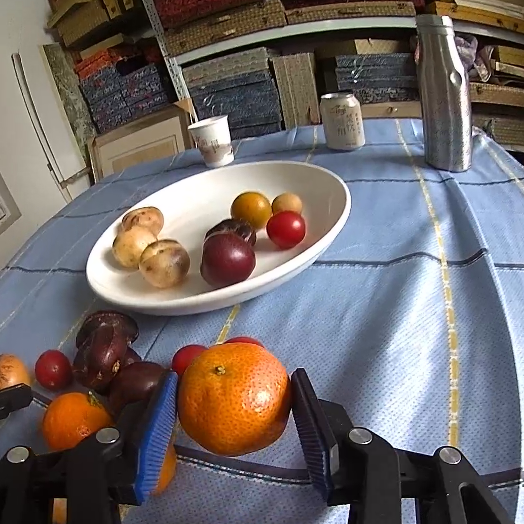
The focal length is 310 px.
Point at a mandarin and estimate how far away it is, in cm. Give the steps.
Pixel: (234, 387)
Edges: (177, 399), (290, 399)
Span in pixels = 290 − 177 = 113 px
Real span ≈ 4.1 cm
Distance from the camera = focal length × real span ÷ span in pixels = 310 × 4.1 ÷ 113 = 11.2 cm
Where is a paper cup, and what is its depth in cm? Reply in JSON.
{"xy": [212, 136], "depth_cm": 48.2}
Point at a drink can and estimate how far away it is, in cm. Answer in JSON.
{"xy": [341, 118], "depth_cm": 39.2}
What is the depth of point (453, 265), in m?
0.195
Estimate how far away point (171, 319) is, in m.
0.239
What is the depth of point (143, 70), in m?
1.205
